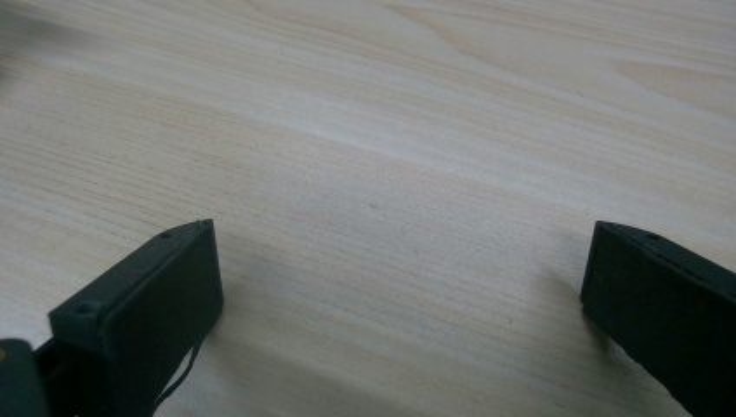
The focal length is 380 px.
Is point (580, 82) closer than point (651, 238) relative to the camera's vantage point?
No

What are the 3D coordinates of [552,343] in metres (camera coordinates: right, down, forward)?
(0.045, 0.033, 0.092)

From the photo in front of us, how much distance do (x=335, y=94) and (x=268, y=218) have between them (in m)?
0.050

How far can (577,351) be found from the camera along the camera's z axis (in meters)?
0.091

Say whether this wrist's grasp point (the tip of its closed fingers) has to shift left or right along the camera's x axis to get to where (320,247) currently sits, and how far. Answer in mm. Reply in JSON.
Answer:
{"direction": "left", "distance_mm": 22}

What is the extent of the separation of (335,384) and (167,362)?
3.8 cm

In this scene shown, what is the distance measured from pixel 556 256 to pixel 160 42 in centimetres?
15.3

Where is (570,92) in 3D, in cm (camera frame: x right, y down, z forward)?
(7.0, -4.0, 12.9)

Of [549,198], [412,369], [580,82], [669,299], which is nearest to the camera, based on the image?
[669,299]

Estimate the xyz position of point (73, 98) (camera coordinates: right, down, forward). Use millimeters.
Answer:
(-100, -37, 127)

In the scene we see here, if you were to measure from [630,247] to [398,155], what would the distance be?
66 millimetres

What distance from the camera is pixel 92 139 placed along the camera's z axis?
0.119 m

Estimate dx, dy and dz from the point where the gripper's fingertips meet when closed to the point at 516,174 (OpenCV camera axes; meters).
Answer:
(0.036, -0.017, 0.002)

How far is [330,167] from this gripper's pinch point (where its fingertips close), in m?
0.027

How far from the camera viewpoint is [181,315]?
68 mm

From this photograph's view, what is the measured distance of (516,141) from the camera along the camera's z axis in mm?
120

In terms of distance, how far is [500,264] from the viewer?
0.101 m

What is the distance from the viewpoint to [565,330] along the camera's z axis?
9.3 centimetres

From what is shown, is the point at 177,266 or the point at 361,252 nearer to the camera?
the point at 177,266

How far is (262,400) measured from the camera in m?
0.086

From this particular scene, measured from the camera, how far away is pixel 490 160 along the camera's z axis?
4.57 inches

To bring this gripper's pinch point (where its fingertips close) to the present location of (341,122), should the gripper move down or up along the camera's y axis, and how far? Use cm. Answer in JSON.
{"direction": "up", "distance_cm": 3.4}

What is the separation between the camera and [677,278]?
0.205 feet

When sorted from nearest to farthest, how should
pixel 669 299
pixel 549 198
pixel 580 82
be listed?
pixel 669 299 < pixel 549 198 < pixel 580 82

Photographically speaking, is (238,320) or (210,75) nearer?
(238,320)

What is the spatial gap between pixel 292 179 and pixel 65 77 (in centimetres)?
9.4

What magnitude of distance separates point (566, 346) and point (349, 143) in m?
0.081
